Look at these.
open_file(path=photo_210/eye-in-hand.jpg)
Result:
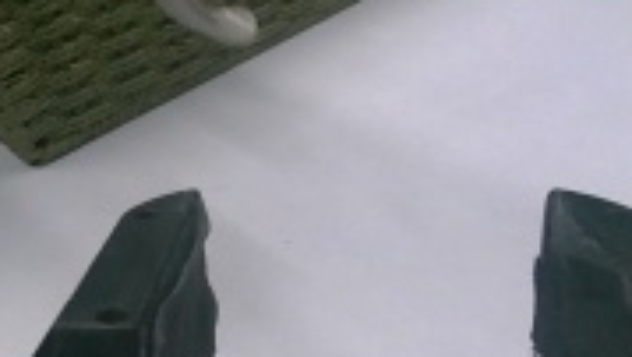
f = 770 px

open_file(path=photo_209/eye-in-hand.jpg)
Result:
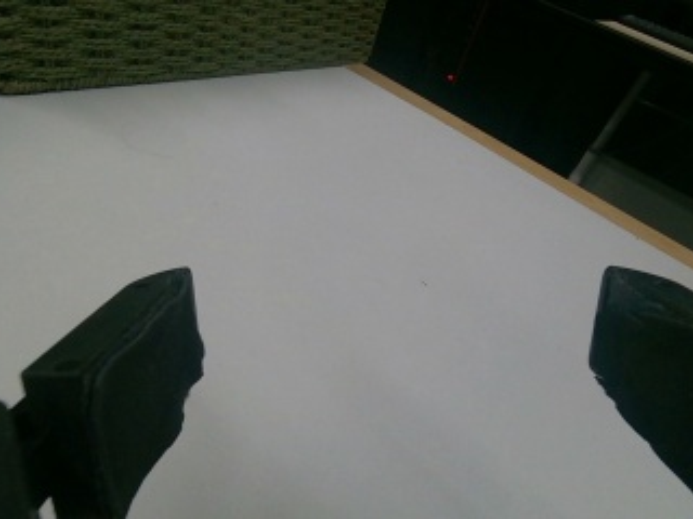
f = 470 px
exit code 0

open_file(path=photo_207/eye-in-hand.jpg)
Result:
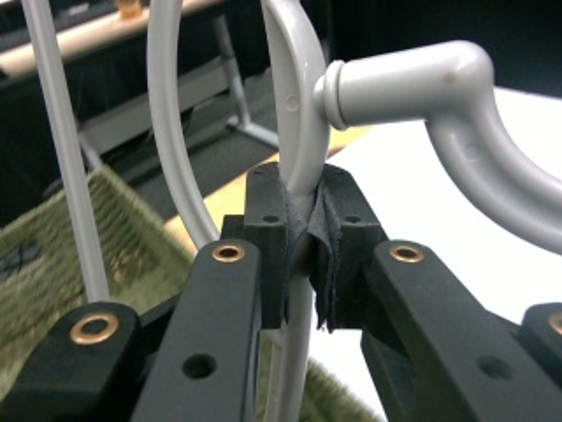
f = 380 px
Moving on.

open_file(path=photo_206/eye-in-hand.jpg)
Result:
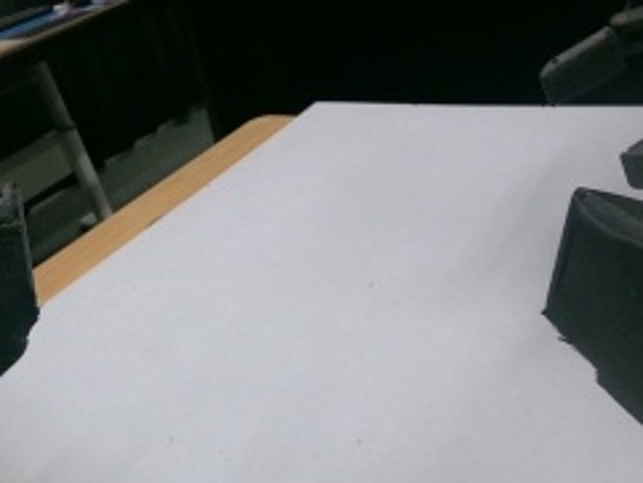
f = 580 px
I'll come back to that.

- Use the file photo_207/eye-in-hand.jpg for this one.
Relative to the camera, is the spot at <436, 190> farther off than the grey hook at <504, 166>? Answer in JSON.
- {"answer": true}
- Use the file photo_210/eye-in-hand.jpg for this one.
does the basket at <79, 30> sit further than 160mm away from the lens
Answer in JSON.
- {"answer": true}
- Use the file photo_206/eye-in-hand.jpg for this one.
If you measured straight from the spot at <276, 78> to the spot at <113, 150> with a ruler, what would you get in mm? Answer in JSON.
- {"answer_mm": 1297}
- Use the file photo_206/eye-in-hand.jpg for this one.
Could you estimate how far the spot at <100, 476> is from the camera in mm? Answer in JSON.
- {"answer_mm": 285}
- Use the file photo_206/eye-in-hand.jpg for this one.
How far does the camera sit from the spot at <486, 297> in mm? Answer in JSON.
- {"answer_mm": 352}
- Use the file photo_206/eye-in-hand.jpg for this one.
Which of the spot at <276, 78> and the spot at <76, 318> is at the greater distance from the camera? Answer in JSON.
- {"answer": "spot at <276, 78>"}
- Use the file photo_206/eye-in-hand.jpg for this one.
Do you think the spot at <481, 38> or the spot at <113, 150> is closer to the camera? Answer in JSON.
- {"answer": "spot at <481, 38>"}
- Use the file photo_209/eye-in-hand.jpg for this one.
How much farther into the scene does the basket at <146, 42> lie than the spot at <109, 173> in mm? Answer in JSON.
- {"answer_mm": 75}
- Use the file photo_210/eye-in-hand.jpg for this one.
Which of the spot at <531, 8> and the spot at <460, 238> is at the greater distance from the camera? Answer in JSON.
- {"answer": "spot at <531, 8>"}
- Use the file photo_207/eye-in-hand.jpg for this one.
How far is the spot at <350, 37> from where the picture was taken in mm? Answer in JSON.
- {"answer_mm": 1382}
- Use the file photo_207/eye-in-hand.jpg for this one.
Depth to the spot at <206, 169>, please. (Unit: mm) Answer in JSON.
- {"answer_mm": 1784}
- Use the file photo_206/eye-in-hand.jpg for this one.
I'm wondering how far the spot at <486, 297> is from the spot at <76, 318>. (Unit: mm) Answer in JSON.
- {"answer_mm": 284}
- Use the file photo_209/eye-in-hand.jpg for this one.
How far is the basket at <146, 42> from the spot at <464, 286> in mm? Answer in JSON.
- {"answer_mm": 268}
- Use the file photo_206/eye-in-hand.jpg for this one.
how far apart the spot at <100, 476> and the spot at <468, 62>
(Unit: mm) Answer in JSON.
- {"answer_mm": 879}
